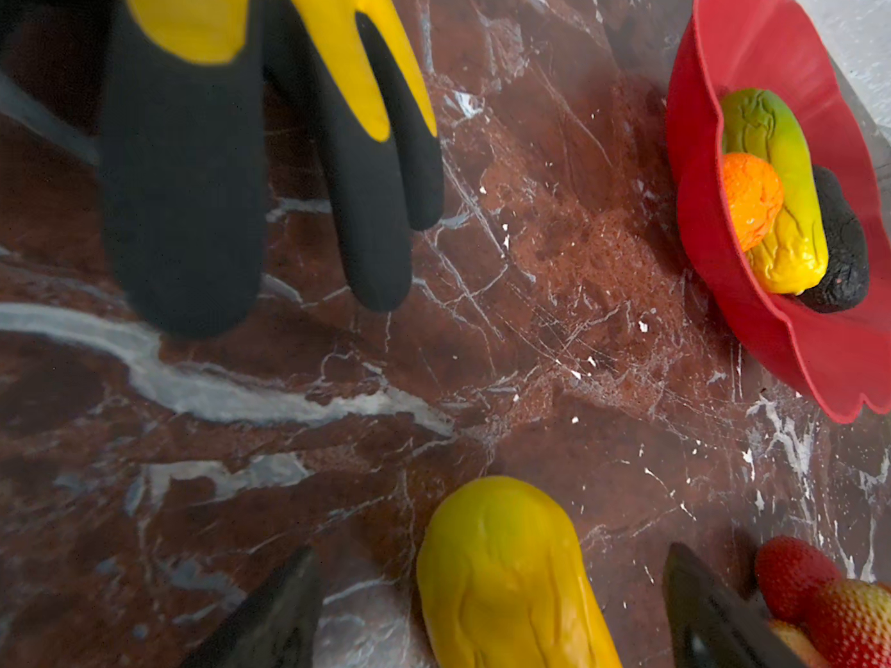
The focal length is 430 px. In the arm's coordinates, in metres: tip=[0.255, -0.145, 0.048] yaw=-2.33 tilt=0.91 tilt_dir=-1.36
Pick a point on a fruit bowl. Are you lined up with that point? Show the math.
Fruit bowl: pixel (752, 43)
Where the gripper would land if lowered straight down: (464, 563)
Gap right in the picture ≈ 0.211 m
Gap up in the picture ≈ 0.255 m
Picture right, in the arm's axes = (cos(yaw), sin(yaw)) = (cos(-2.33), sin(-2.33)) = (-0.688, -0.725)
Picture up, in the arm's axes = (-sin(yaw), cos(yaw)) = (0.725, -0.688)
Move = gap right × picture right + gap up × picture up = 0.211 × (-0.688, -0.725) + 0.255 × (0.725, -0.688) = (0.040, -0.328) m
Goal = tip + move = (0.255, -0.145) + (0.040, -0.328) = (0.295, -0.473) m
Length of the move = √(0.040² + (-0.328)²) = 0.330 m
Lined up (within 0.02 m)? 0.330 ≥ 0.02, so no
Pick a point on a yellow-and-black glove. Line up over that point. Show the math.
Yellow-and-black glove: pixel (231, 11)
Where the gripper would land if lowered straight down: (464, 563)
Gap right in the picture ≈ -0.061 m
Gap up in the picture ≈ 0.096 m
Picture right, in the arm's axes = (cos(yaw), sin(yaw)) = (cos(-2.33), sin(-2.33)) = (-0.688, -0.725)
Picture up, in the arm's axes = (-sin(yaw), cos(yaw)) = (0.725, -0.688)
Move = gap right × picture right + gap up × picture up = -0.061 × (-0.688, -0.725) + 0.096 × (0.725, -0.688) = (0.112, -0.022) m
Goal = tip + move = (0.255, -0.145) + (0.112, -0.022) = (0.367, -0.167) m
Length of the move = √(0.112² + (-0.022)²) = 0.114 m
Lined up before moving (within 0.02 m)? 0.114 ≥ 0.02, so no
